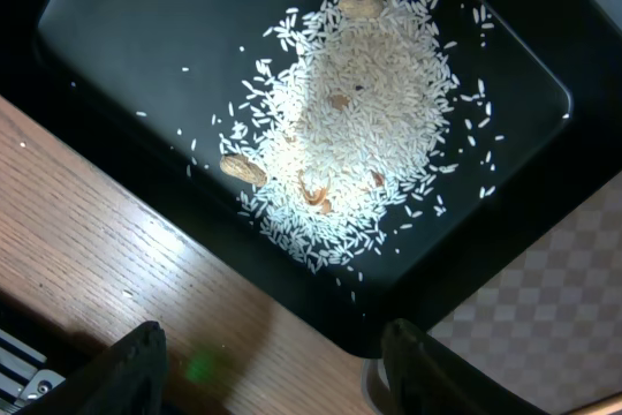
The in-plane displacement between the gripper axis and the black tray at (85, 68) amounts to 10 cm to the left and 5 cm up.
Ignoring sideways offset, the black tray is ahead of the fingertips along the approach axis by 14 cm.
